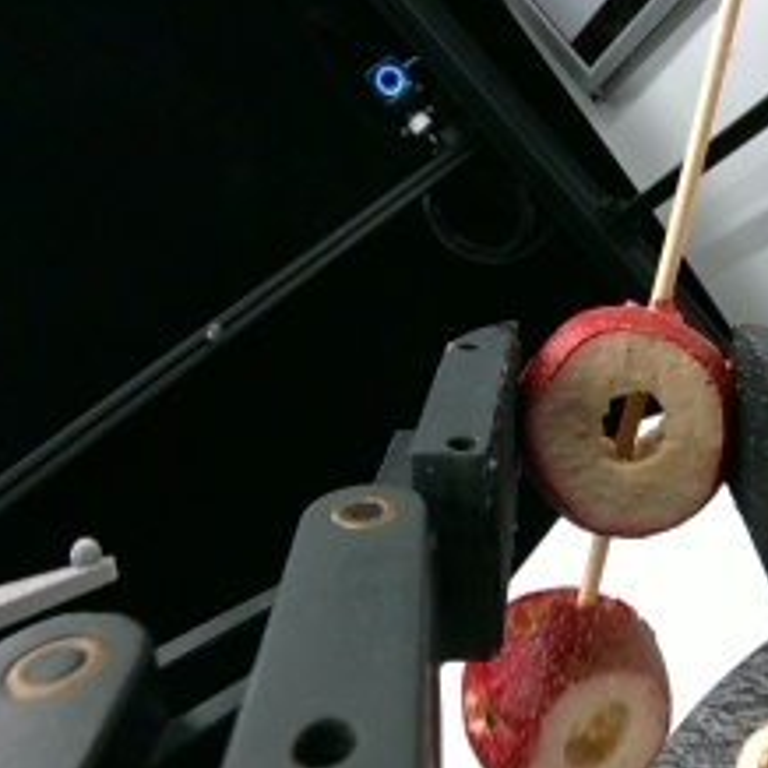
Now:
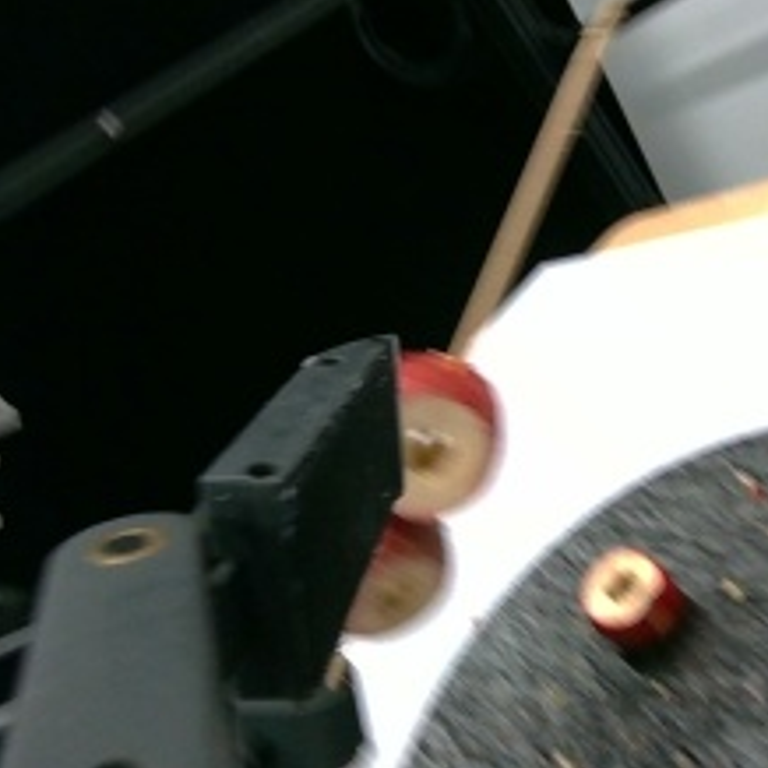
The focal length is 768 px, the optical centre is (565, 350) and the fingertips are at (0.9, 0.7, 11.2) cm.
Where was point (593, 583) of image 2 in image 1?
[745, 763]
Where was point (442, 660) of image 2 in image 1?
out of view
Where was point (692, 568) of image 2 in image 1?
out of view
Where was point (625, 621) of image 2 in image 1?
out of view
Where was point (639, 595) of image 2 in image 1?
out of view
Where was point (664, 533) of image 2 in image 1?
out of view
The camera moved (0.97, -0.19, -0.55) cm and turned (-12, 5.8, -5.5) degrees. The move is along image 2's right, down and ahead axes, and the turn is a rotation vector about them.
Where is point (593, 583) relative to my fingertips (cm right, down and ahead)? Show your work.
Same point in image 1: (745, 763)
Lens distortion: small
Corrected for the turn = (745, 763) rotated by (12, -5.8, 5.5) degrees = (624, 580)
Disparity in x = 624 − 593 = 31 px
Pixels from centre = 624 − 565 = 59 px
Depth = (focal length × move right − pixels from centre × move ahead) / disparity = (768 × 0.97 − 59 × (-0.55)) / 31 = (744.96 − (-32.45)) / 31 = 777.41 / 31 = 25.1 cm
Right of the camera = (x − centre x) × depth / focal length = (593 − 565) × 25.1 / 768 = 0.9 cm
Down from the camera = (y − centre y) × depth / focal length = (583 − 350) × 25.1 / 768 = 7.6 cm
Offset = (right, down, depth) − fingertips = (0.9, 7.6, 25.1) − (0.9, 0.7, 11.2) = (0.0, 6.9, 13.9) cm
Between the fingers? no
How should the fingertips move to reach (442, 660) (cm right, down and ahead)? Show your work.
Same point in image 1: out of view, so can't triangulate
Estimated depth ≈ 31.7 cm
Right of the camera = (x − centre x) × depth / focal length = (442 − 565) × 31.7 / 768 = -5.1 cm
Down from the camera = (y − centre y) × depth / focal length = (660 − 350) × 31.7 / 768 = 12.8 cm
Offset = (right, down, depth) − fingertips = (-5.1, 12.8, 31.7) − (0.9, 0.7, 11.2) = (-6.0, 12.1, 20.5) cm
Between the fingers? no
